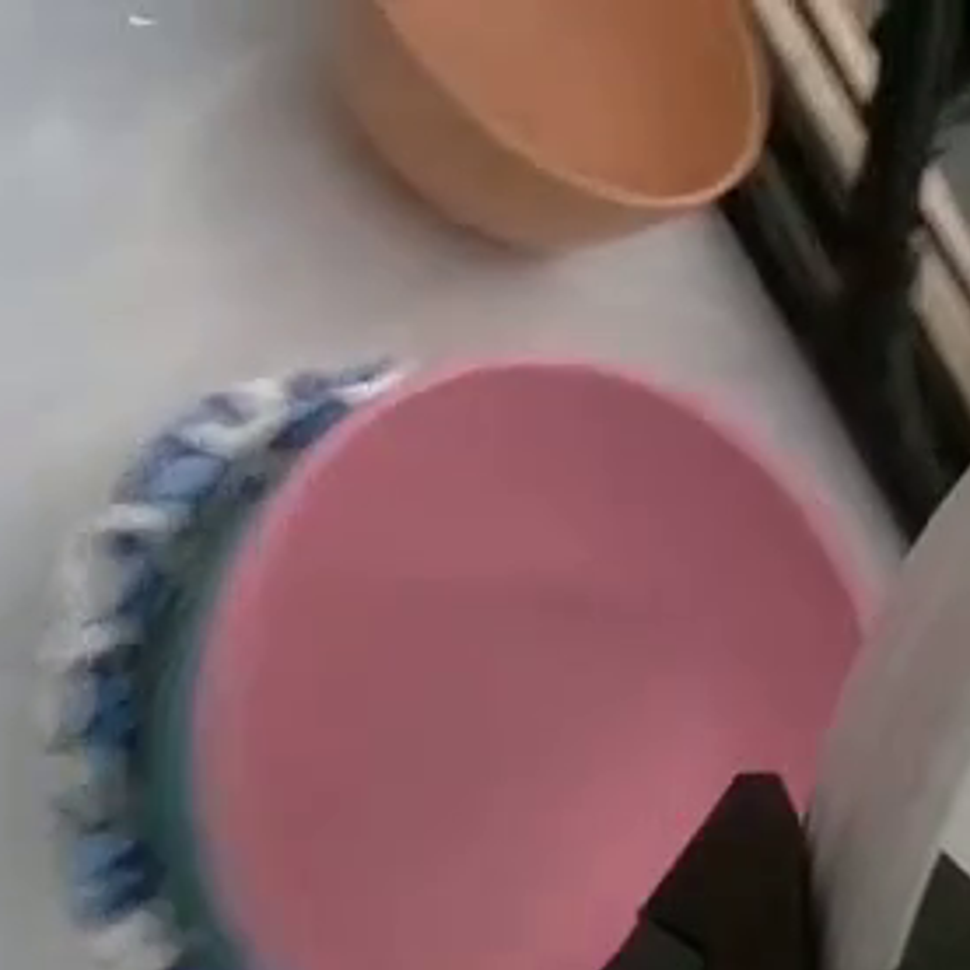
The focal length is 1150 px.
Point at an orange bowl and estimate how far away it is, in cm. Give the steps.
Pixel: (558, 110)
Opposite edges: (362, 124), (765, 124)
Size in the image = 765 − 362 = 403 px
Physical size ≈ 13.5 cm
Depth = focal length × physical size / size in the image = 1150 × 13.5 / 403 = 38.5 cm
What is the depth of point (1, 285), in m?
0.299
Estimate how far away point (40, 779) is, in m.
0.271
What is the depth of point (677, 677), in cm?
25.6
